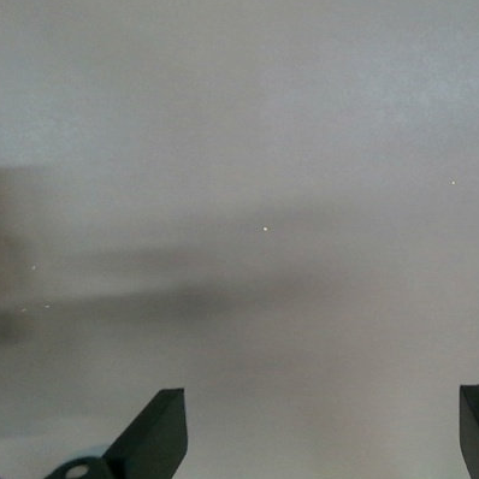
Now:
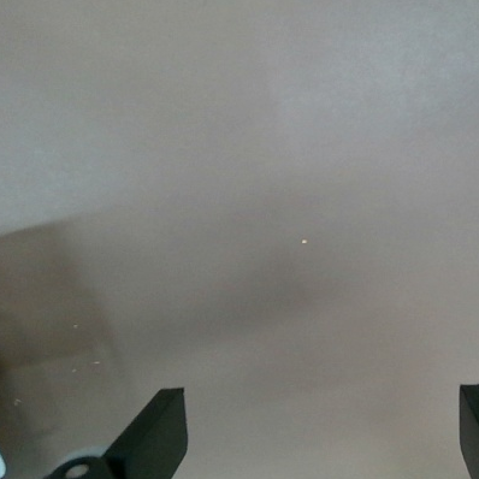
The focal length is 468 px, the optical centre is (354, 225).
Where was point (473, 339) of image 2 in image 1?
[408, 354]
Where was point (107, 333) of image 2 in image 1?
[63, 281]
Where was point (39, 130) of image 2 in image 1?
[36, 77]
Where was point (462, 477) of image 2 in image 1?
out of view
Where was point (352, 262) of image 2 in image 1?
[306, 258]
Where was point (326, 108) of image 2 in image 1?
[308, 109]
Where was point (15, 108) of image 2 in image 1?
[18, 52]
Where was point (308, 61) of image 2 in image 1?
[300, 62]
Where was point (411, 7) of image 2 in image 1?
[403, 31]
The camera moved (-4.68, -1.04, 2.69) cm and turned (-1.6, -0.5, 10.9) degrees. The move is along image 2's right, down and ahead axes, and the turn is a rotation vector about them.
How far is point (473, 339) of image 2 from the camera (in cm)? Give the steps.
Match in image 1: (408, 354)
Lens distortion: small
With the camera's turn undone = (408, 354) rotated by (1.6, 0.5, -10.9) degrees = (434, 327)
Disparity in x = 434 - 473 = -39 px
Pixels from centre = 434 - 354 = 80 px
Depth = (focal length × move right - pixels from centre × move ahead) / disparity = (468 × (-4.68) - 80 × 2.69) / (-39) = (-2190.24 - 215.2) / (-39) = -2405.44 / (-39) = 61.7 cm
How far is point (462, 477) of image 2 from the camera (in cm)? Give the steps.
Match in image 1: out of view, so can't triangulate
Depth ≈ 64.6 cm
